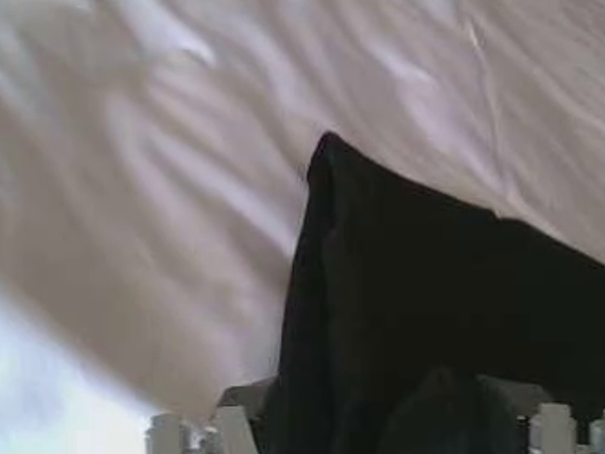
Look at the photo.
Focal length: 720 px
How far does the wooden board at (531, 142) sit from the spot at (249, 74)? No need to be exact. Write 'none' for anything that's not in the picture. none
Which is nearer in depth, the black cloth at (578, 337) or the spot at (90, 361)? Write 'none' for anything that's not in the picture. The spot at (90, 361)
Does the spot at (30, 96) sit beyond the 840 mm mark from the camera? Reply YES or NO. NO
Distance between the spot at (450, 271) and the spot at (304, 205) please
No need to be exact. About 86 mm
